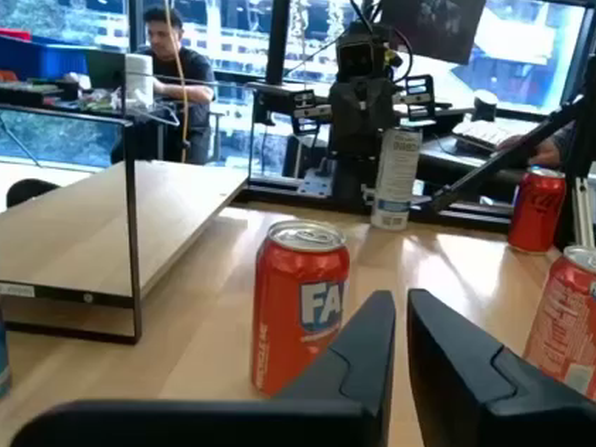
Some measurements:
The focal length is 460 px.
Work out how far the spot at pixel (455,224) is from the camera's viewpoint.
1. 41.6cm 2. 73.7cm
2.
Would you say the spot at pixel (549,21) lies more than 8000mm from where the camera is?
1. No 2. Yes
1.
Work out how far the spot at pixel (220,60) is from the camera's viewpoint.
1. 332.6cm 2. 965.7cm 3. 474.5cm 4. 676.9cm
1.
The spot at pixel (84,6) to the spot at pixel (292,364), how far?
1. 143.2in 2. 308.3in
1.
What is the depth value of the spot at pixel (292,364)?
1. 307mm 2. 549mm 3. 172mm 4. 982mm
1.
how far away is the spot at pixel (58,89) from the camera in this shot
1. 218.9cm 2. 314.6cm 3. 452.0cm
1.
